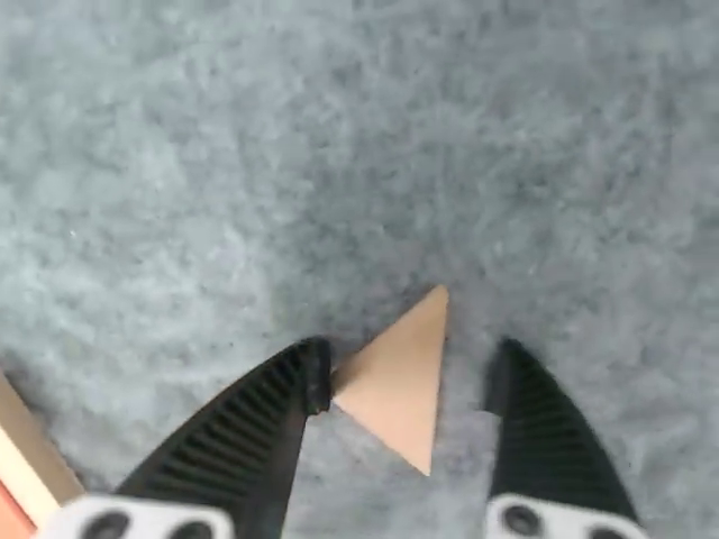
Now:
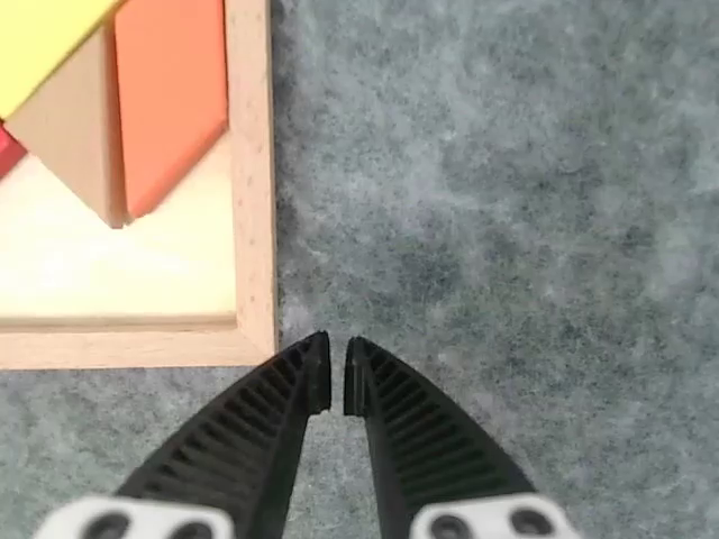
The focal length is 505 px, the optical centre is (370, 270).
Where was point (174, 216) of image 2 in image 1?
out of view
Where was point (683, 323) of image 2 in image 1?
out of view
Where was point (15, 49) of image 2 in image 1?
out of view
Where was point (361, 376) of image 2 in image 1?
on the gripper
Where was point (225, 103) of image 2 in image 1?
out of view
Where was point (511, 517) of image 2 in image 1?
on the gripper
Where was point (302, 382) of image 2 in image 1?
on the gripper
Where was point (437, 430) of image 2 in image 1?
on the gripper
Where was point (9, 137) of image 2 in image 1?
out of view
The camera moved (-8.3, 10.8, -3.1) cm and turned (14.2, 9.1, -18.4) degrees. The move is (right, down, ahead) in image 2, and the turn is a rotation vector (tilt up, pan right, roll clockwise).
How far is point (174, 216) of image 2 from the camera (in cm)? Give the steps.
In image 1: out of view, so can't triangulate
Depth by eye ≈ 13.5 cm
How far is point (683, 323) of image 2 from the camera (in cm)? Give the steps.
In image 1: out of view, so can't triangulate
Depth by eye ≈ 14.7 cm
